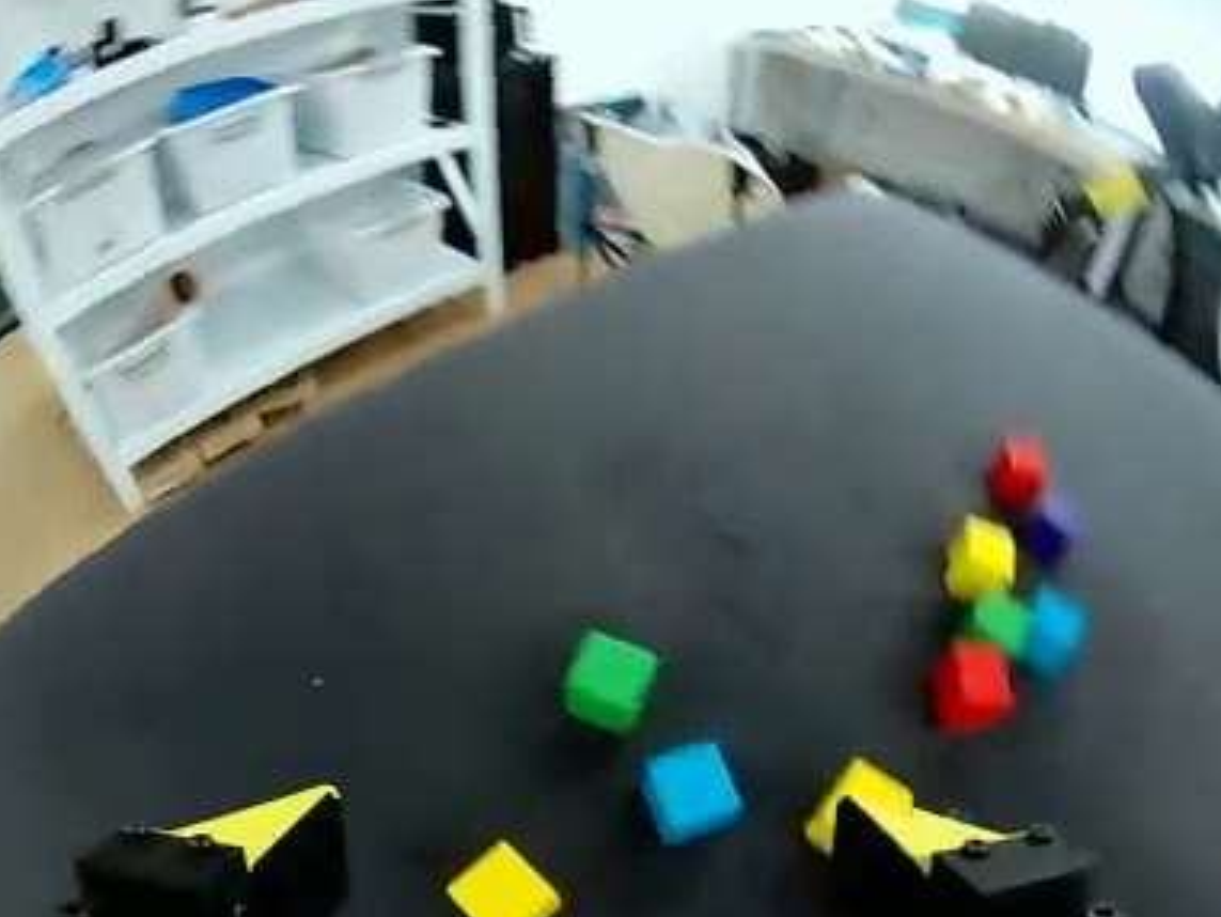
Which way the red cube @ (972, 681) moves to reach the yellow cube @ (507, 899), left or right in the image: left.
Since the red cube @ (972, 681) won't move, the green cube @ (607, 681) must go to the right in the image to meet it.
the location of the blue cube @ (687, 787) relative to the green cube @ (607, 681), in camera left/right, up/down, forward/back: 0.031 m right, 0.038 m down and 0.030 m back
Considering only the image's vertical axis, the way the yellow cube @ (507, 899) lies from the red cube @ (972, 681) is down.
